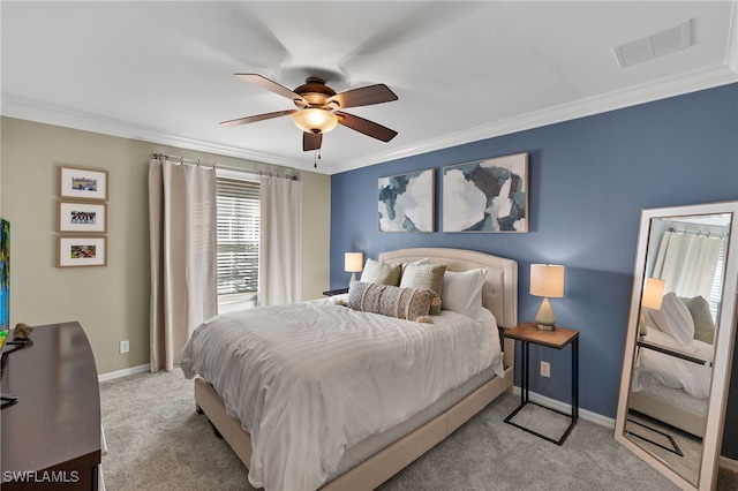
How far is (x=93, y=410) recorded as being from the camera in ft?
3.76

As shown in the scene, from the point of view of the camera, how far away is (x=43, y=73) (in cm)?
227

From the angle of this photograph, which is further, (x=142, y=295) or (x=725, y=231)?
(x=142, y=295)

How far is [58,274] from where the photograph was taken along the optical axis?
9.98 ft

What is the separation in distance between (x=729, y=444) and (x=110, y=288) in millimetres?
5075

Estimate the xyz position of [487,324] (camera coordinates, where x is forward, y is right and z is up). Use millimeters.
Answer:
(2844, 1002, -669)

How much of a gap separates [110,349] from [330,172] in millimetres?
3443

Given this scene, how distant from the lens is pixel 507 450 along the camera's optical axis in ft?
7.52

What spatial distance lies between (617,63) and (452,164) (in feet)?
5.45

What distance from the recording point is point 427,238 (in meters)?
3.88

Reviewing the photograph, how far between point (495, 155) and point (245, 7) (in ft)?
8.16

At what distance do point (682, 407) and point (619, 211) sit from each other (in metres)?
1.36

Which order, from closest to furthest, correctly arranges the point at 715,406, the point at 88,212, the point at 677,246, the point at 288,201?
the point at 715,406 → the point at 677,246 → the point at 88,212 → the point at 288,201

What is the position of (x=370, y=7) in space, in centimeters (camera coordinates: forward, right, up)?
(161, 1, 114)

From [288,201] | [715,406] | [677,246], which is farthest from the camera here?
[288,201]

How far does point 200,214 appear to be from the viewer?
3820 mm

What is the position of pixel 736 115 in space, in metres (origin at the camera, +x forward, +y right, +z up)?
(2.12, 2.33, 0.82)

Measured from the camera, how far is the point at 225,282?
4.24 meters

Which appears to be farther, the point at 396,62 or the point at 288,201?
the point at 288,201

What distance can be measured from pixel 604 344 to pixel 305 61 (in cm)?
302

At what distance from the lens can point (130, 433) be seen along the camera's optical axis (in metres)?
2.40

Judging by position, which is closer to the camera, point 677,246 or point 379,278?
point 677,246

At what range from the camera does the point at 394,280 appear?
324cm
